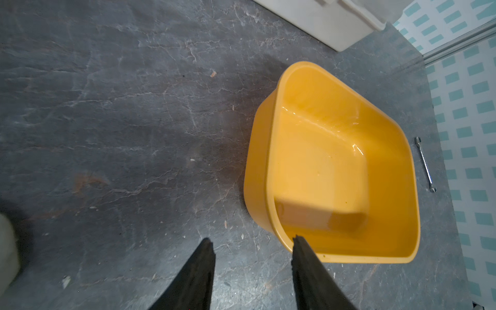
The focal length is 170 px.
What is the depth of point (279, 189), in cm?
20.0
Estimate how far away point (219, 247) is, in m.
0.160
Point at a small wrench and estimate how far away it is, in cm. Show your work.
Location: (433, 190)
Opposite edges: (416, 137), (433, 192)
Span in the image = √((433 − 416)² + (192 − 137)²) = 58 px
Actual span ≈ 13.6 cm
Distance from the camera = focal length × actual span ÷ span in the image = 170 × 13.6 ÷ 58 = 39.9 cm
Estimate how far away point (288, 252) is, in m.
0.196
